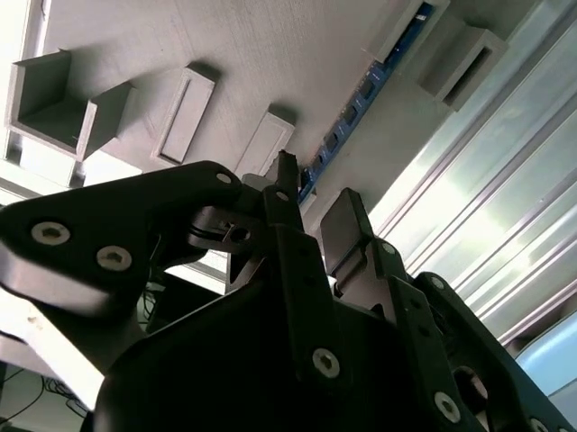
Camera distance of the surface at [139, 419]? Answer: It's 2.0in away.
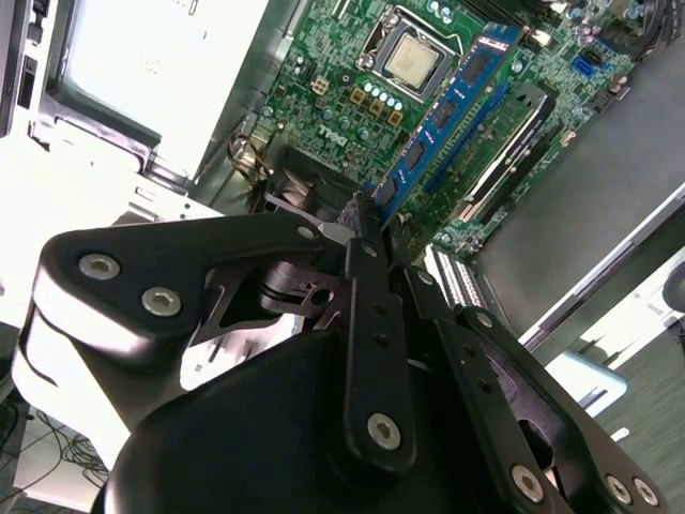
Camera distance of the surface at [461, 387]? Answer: It's 3.3in away.
